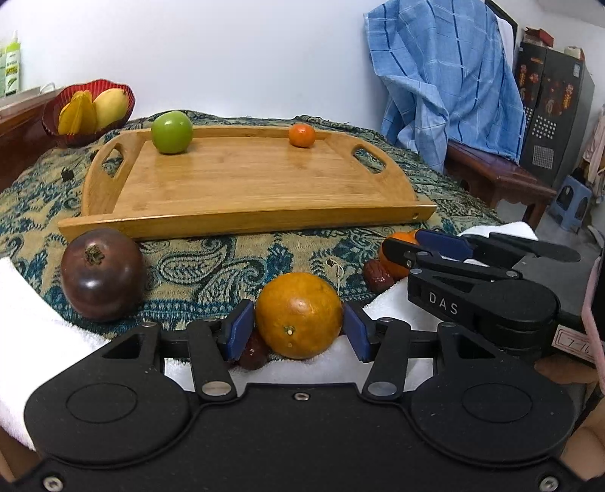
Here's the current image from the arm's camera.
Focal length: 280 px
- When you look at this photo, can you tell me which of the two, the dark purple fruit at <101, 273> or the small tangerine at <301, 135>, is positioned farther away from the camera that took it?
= small tangerine
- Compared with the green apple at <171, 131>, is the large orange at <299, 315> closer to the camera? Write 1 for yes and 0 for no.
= 1
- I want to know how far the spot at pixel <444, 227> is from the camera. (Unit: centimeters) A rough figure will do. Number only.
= 32
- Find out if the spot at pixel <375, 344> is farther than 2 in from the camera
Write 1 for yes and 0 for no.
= 1
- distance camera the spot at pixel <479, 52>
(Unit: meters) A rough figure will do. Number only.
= 0.71
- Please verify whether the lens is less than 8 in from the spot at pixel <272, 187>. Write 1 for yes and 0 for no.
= 0
